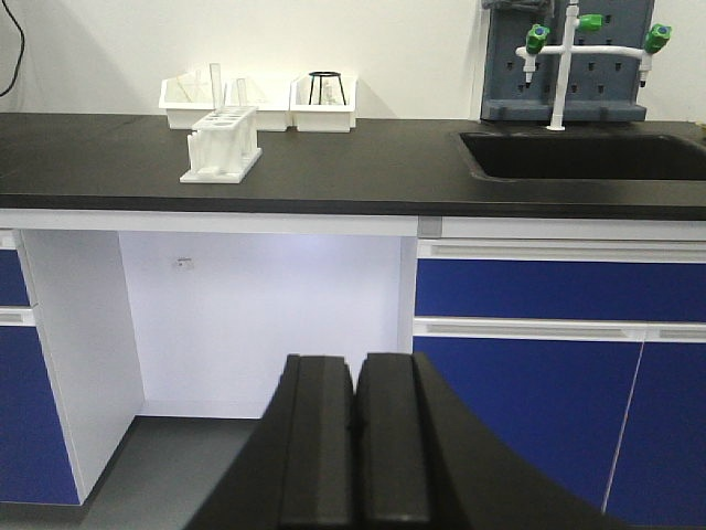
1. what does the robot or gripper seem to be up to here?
it seems to be facing a lab bench with nothing in its grip, and no particular task is clearly underway.
2. Please report the distance between the lens and the spot at pixel 124,49. In m, please. Round it.
About 1.5 m
3. depth of the spot at pixel 235,301
In m, please. Round it.
About 1.4 m
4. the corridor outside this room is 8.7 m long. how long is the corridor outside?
the corridor outside is 8.7 m long.
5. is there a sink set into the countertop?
yes, there's a dark sink on the right side of the counter.
6. Is it the rack located at 221,144 or the spot at pixel 273,330 that's closer to the camera?
The rack located at 221,144
7. How far are the spot at pixel 646,351 and the rack located at 221,144 from each other? In m, please. Round it.
About 0.8 m
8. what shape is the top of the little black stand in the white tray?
it's a round ring.
